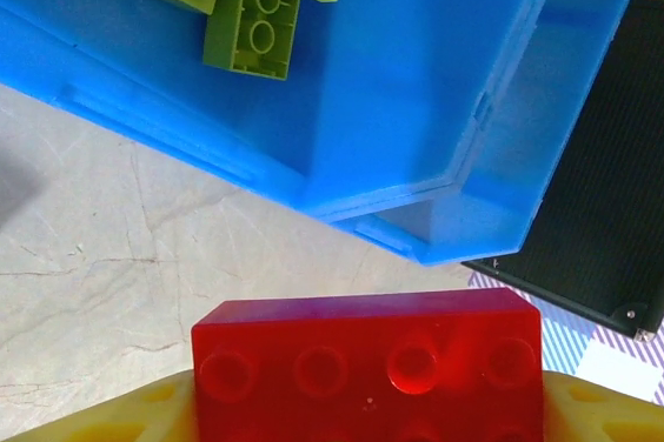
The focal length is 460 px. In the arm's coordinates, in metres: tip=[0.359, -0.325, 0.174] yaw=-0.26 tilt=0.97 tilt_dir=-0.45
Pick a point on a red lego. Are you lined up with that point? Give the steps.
Red lego: at (424, 382)
Going straight down, the gripper lands at: (370, 400)
Offset right in the image ≈ -0.001 m
Offset up in the image ≈ 0.014 m
Image right, in the arm's axes = (cos(yaw), sin(yaw)) = (cos(-0.26), sin(-0.26)) = (0.966, -0.257)
Image up, in the arm's axes = (-sin(yaw), cos(yaw)) = (0.257, 0.966)
Move = offset right · image right + offset up · image up = -0.001 · (0.966, -0.257) + 0.014 · (0.257, 0.966) = (0.003, 0.014) m
Goal = tip + move = (0.359, -0.325) + (0.003, 0.014) = (0.362, -0.311) m
Distance to move = √(0.003² + 0.014²) = 0.014 m
Lined up (within 0.02 m)? 0.014 < 0.02, so yes
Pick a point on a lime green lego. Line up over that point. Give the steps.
Lime green lego: at (253, 19)
Going straight down, the gripper lands at: (370, 400)
Offset right in the image ≈ 0.091 m, after correcting for the viewing angle (in raw pixels, the point is left of the landing spot)
Offset up in the image ≈ 0.045 m
Image right, in the arm's axes = (cos(yaw), sin(yaw)) = (cos(-0.26), sin(-0.26)) = (0.966, -0.257)
Image up, in the arm's axes = (-sin(yaw), cos(yaw)) = (0.257, 0.966)
Move = offset right · image right + offset up · image up = 0.091 · (0.966, -0.257) + 0.045 · (0.257, 0.966) = (0.099, 0.020) m
Goal = tip + move = (0.359, -0.325) + (0.099, 0.020) = (0.458, -0.305) m
Distance to move = √(0.099² + 0.020²) = 0.101 m
Lined up already (within 0.02 m)? 0.101 ≥ 0.02, so no
